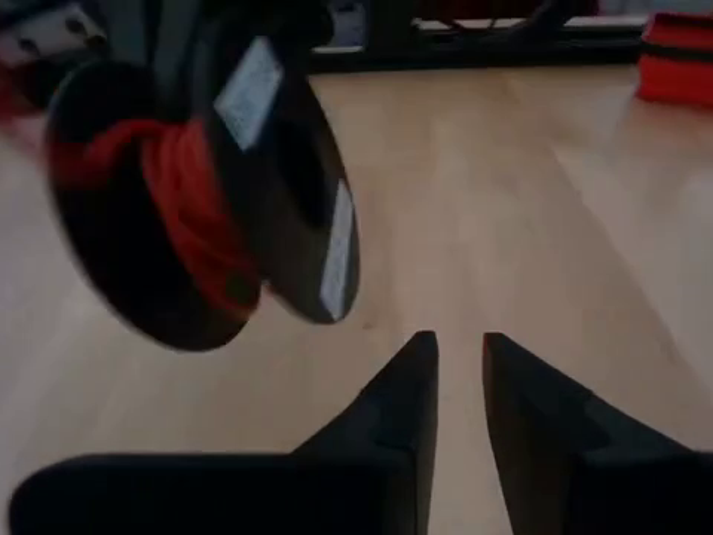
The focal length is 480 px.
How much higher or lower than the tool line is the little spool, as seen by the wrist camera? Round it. Up: 2 inches
